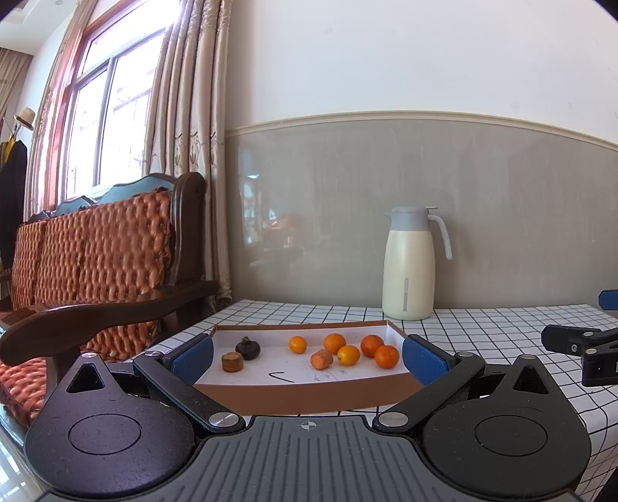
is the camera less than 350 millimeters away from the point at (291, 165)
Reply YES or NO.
NO
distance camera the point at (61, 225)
Roughly 953 millimeters
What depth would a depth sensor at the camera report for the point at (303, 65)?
Roughly 815 millimeters
